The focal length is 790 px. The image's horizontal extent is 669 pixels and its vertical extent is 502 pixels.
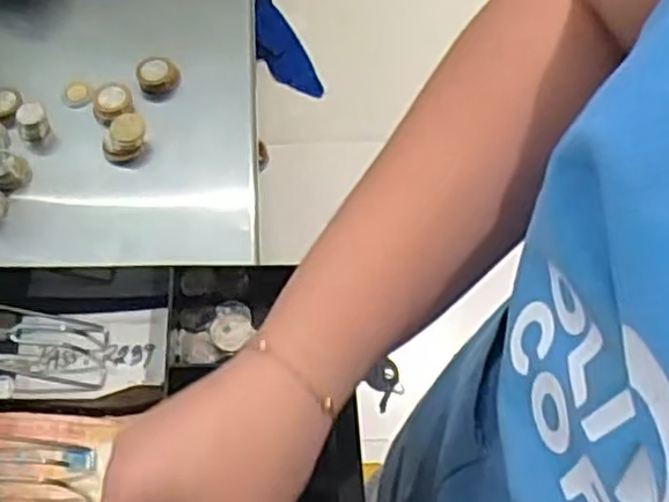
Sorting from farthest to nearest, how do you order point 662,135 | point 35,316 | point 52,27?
1. point 52,27
2. point 35,316
3. point 662,135

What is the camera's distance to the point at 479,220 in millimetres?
323

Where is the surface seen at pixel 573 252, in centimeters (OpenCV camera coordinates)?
(6.9, 0.0, 24.7)

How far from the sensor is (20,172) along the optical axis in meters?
0.566

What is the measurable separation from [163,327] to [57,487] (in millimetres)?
108

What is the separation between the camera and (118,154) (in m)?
0.574

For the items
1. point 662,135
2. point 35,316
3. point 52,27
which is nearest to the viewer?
point 662,135

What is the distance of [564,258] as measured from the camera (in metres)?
0.252

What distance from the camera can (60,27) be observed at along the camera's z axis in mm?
738

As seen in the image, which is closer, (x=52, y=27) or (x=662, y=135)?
(x=662, y=135)

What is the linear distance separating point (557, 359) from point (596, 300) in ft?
0.130

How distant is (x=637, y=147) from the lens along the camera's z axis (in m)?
0.202

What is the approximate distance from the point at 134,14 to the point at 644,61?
61.0 centimetres

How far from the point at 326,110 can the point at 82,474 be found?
4.820 ft

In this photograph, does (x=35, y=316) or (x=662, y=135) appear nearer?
(x=662, y=135)

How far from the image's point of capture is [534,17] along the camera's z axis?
1.086ft

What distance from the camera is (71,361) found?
1.502 ft

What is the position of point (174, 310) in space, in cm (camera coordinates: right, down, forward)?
(-9.9, 3.6, 47.6)

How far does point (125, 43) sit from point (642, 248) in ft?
2.193

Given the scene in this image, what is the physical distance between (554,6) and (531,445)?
170 millimetres

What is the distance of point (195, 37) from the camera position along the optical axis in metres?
0.789

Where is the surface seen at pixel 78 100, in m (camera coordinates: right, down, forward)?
(-0.208, -0.122, 0.611)
